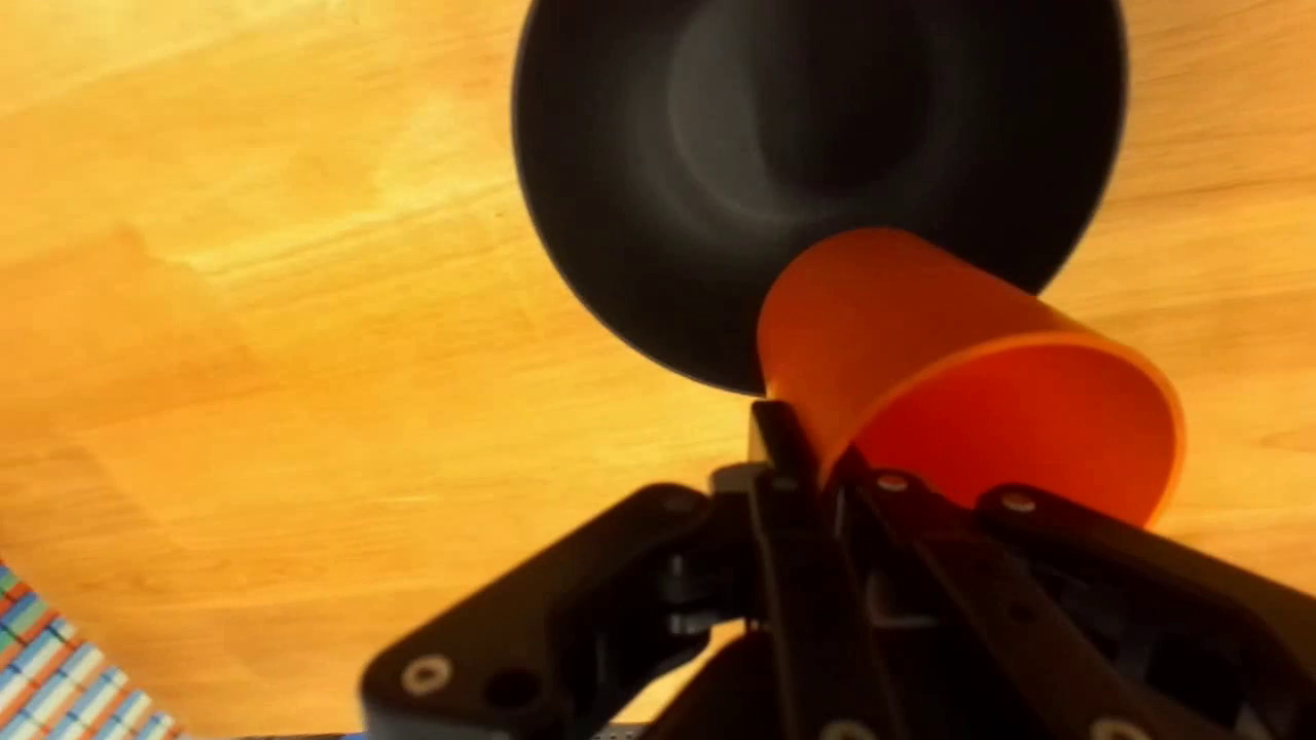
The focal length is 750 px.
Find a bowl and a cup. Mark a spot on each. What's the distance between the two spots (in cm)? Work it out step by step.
Bowl: at (720, 185), depth ≈ 29.6 cm
Cup: at (925, 329), depth ≈ 14.6 cm
Offset in the image plane ≈ 7.1 cm
Depth offset = 29.6 − 14.6 = 15.0 cm
Total distance = √(offset in the image plane² + depth offset²) = √(7.1² + 15.0²) = 16.6 cm
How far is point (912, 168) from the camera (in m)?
0.280
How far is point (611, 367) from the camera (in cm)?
36.2
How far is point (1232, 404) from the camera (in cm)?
32.8
